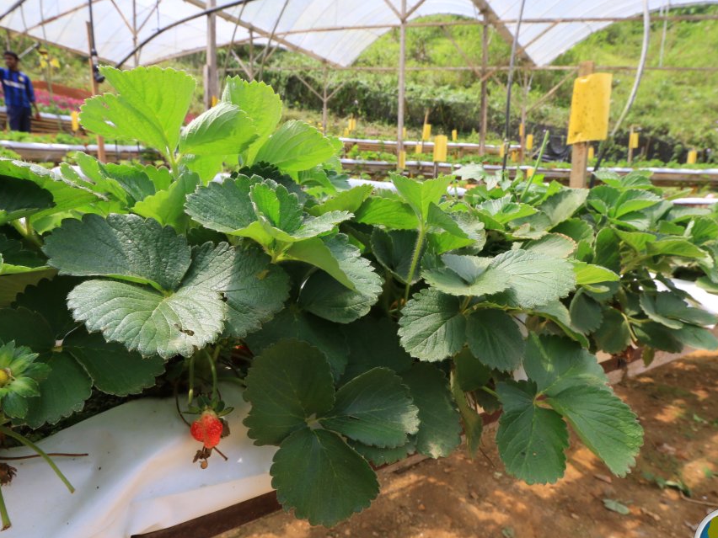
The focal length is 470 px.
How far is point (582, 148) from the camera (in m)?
0.94
